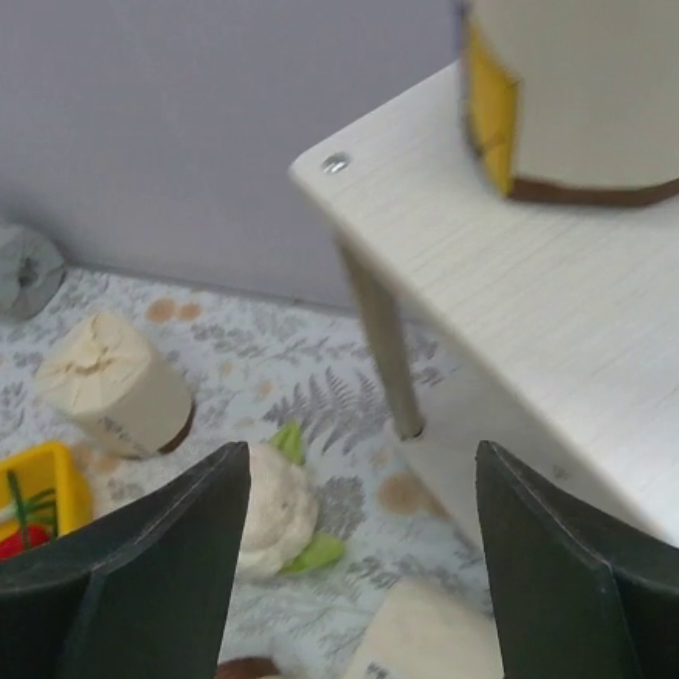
- Which half of the picture would contain the labelled cream roll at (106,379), right or left, after a flip that keeps the top and bottom edges where they are?
a. right
b. left
- a
- In an upside-down mirrored copy of this picture, flipped only top to bottom, which half holds the labelled cream roll: right or left?
a. right
b. left
- b
